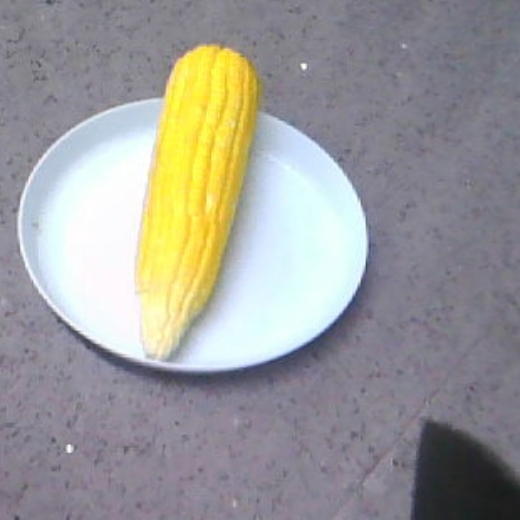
How much is the width of the corn? (Unit: millimetres) No need to be exact. 45 millimetres
What's the as-the-crow-flies distance from the plate @ x=292, y=269 to the corn @ x=207, y=126? (Unit: millimetres) No need to be exact. 88 millimetres
